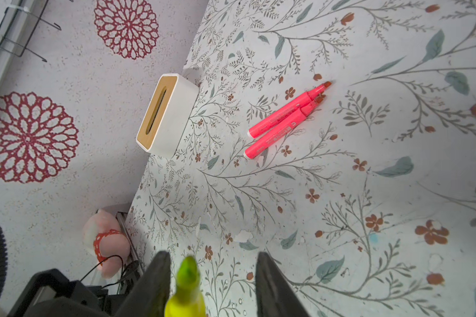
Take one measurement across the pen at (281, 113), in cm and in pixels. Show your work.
Actual size ~ 12.0 cm
Edges: (249, 135), (330, 82)
Size in pixels = sqrt((330 - 249)**2 + (135 - 82)**2) = 97 px
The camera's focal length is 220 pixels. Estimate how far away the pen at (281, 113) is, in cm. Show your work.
Depth = focal length * actual size / size in pixels = 220 * 12.0 / 97 = 27.2 cm
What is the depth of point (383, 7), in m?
0.238
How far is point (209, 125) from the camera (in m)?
0.428
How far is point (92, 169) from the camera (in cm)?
60.8
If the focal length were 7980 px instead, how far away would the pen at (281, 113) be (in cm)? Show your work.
Depth = focal length * actual size / size in pixels = 7980 * 12.0 / 97 = 987.2 cm
